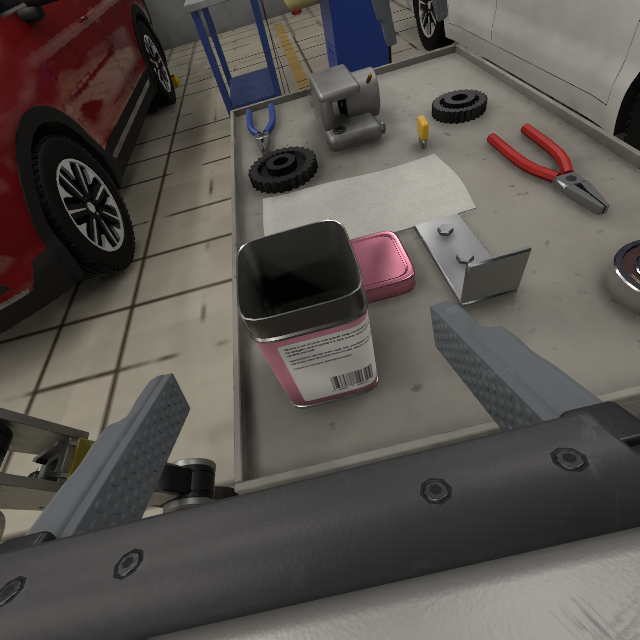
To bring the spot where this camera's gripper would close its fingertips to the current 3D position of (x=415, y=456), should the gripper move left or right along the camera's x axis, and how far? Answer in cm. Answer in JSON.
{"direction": "right", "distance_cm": 2.3}

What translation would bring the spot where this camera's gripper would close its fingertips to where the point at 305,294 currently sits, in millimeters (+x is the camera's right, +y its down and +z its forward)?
(-5, -37, 134)

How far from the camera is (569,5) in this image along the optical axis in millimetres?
1702

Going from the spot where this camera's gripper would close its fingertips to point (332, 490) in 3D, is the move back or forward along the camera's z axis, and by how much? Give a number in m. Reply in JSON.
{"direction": "back", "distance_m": 0.092}

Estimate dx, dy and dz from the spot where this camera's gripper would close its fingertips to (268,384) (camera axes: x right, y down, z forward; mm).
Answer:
(-37, 38, 147)

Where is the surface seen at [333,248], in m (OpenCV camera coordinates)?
(0.010, -0.051, 0.253)

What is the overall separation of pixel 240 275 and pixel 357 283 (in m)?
0.076

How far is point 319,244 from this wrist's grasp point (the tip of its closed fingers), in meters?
0.121

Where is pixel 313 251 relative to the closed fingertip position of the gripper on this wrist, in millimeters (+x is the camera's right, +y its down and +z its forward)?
(2, -66, 102)

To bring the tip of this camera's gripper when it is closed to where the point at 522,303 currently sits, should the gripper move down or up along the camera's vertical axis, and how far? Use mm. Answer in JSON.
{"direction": "up", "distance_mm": 31}

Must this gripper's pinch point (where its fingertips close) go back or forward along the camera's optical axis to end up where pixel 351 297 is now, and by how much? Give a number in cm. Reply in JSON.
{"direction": "forward", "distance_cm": 4.0}

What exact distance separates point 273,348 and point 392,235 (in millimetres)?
204

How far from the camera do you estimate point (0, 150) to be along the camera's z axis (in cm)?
136.3

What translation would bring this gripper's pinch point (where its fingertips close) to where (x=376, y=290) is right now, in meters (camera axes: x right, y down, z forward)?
(0.058, -0.044, 0.168)

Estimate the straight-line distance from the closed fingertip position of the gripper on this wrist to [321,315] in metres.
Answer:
0.050

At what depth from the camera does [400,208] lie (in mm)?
409

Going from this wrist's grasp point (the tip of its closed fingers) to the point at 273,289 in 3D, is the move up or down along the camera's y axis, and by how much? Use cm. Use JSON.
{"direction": "up", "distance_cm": 4.1}

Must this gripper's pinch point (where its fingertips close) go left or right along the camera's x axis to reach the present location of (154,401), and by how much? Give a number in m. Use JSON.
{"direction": "left", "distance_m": 0.055}

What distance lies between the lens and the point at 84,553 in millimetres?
61

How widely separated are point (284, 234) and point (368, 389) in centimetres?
13.2
